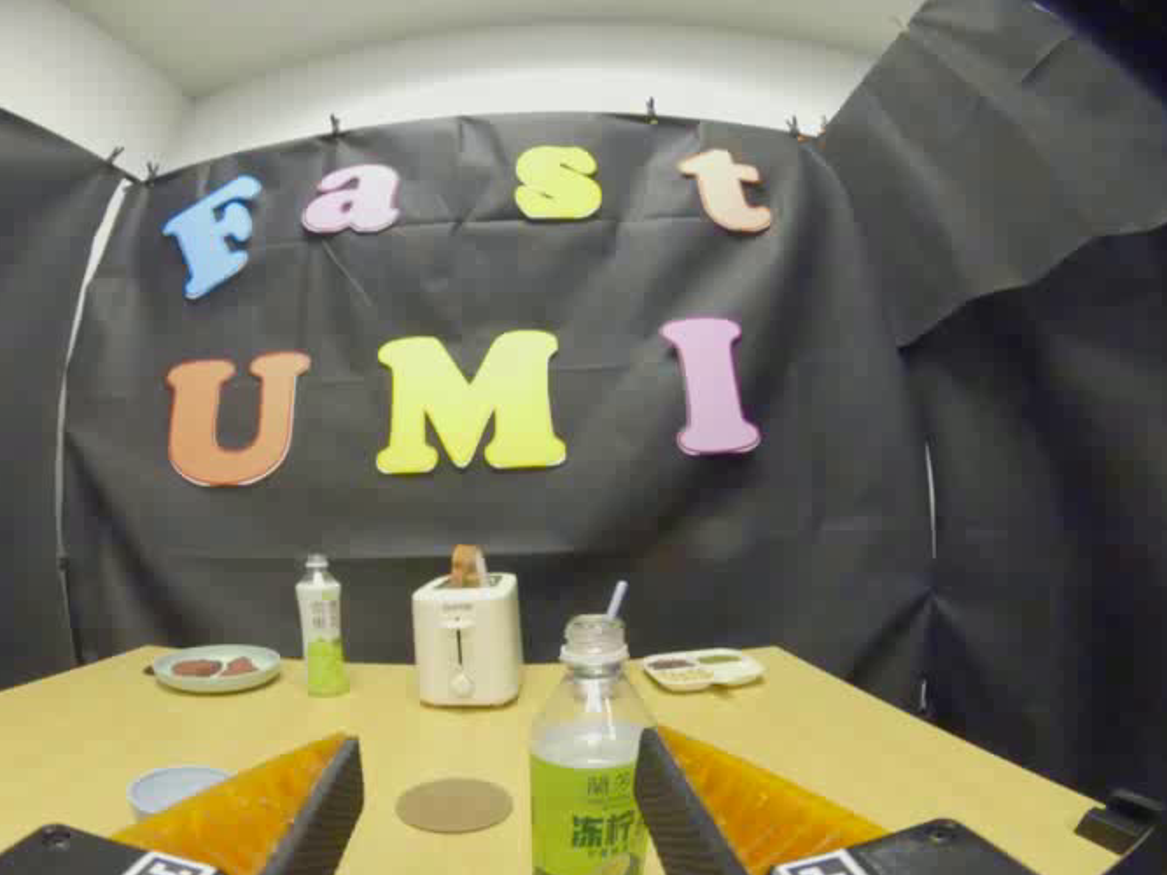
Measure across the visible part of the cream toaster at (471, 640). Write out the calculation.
Real size ~ 13.0 cm
Edge pixels: (415, 643), (520, 638)
Apparent size = sqrt((520 - 415)**2 + (643 - 638)**2) = 105 px
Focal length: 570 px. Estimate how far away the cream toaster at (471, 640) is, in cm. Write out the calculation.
Depth = focal length * real size / apparent size = 570 * 13.0 / 105 = 70.6 cm
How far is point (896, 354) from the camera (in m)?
0.847
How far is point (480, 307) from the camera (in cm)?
100.5
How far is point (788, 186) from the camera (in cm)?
90.8
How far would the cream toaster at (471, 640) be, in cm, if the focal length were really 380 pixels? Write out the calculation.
Depth = focal length * real size / apparent size = 380 * 13.0 / 105 = 47.0 cm
